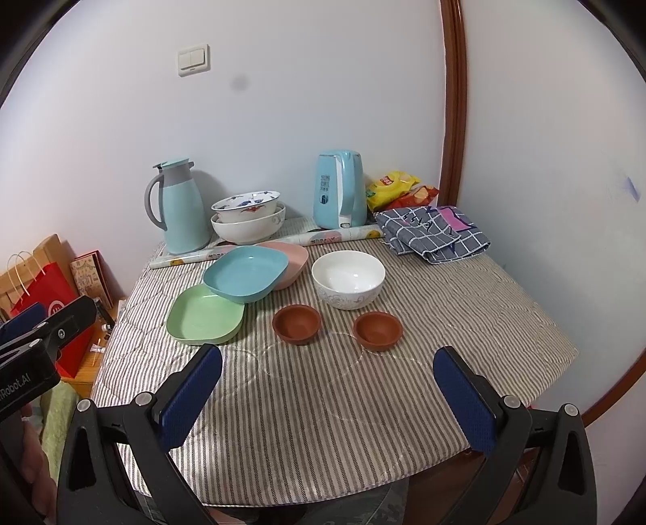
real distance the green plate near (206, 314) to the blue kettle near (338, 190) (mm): 411
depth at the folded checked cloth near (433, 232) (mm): 578
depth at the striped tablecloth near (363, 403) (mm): 281
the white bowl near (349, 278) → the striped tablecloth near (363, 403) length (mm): 235
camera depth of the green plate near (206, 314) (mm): 399
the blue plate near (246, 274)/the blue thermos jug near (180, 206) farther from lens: blue thermos jug
